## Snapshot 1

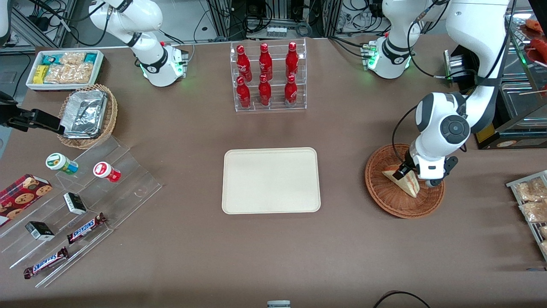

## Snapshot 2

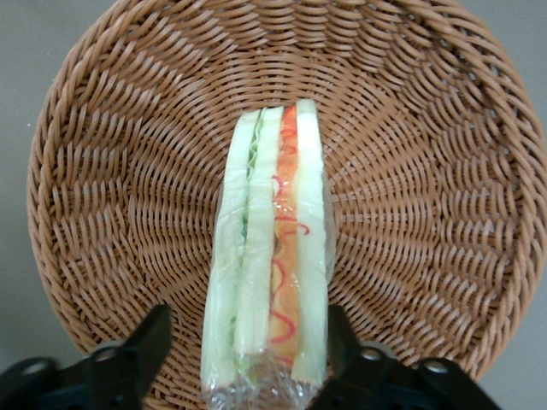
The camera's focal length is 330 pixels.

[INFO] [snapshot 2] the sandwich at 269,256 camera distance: 13.6 centimeters
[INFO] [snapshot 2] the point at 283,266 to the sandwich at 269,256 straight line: 0.7 centimeters
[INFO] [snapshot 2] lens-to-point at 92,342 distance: 21.0 centimeters
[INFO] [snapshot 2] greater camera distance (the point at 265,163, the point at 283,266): the point at 265,163
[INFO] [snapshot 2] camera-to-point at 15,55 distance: 23.6 centimeters
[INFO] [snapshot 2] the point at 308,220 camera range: 14.4 centimeters
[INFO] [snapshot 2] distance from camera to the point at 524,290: 17.8 centimeters
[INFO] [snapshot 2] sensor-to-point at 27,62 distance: 23.6 centimeters
